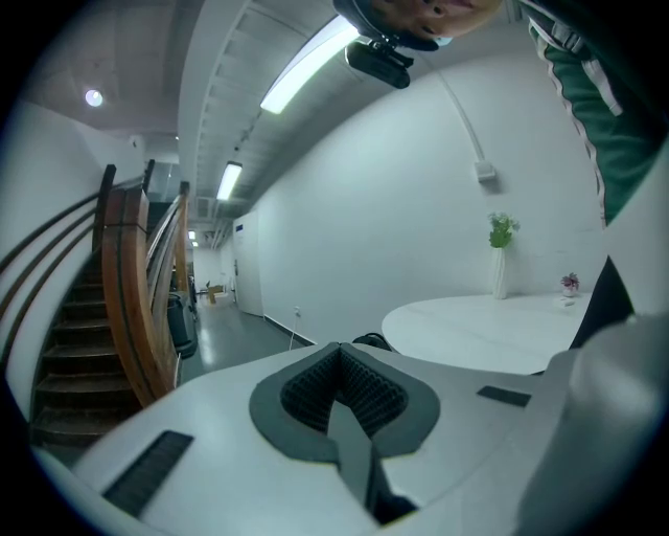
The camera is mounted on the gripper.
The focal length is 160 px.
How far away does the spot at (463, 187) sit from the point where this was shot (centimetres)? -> About 62.5 centimetres
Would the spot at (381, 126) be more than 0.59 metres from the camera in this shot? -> Yes
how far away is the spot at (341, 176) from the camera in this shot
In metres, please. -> About 1.192 metres
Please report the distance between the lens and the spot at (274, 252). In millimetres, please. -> About 2136 millimetres
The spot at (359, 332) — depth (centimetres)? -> About 117.0 centimetres
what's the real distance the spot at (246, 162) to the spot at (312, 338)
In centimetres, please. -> About 267.0 centimetres
